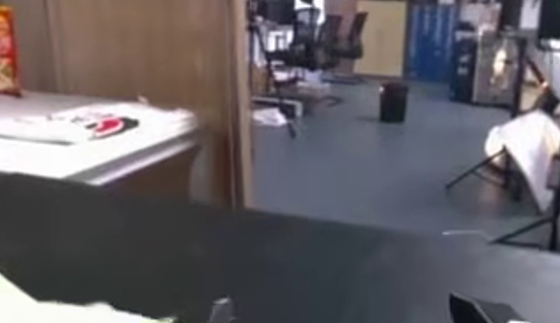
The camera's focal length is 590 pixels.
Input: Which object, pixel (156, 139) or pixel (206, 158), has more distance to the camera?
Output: Farther: pixel (206, 158)
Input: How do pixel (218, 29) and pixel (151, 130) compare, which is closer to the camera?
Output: That's pixel (151, 130).
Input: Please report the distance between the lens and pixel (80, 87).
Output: That's 1.63 m.
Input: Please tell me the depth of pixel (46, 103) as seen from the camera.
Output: Pixel (46, 103) sits about 1.33 m away.
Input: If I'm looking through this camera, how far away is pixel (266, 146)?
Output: Pixel (266, 146) sits about 4.23 m away.
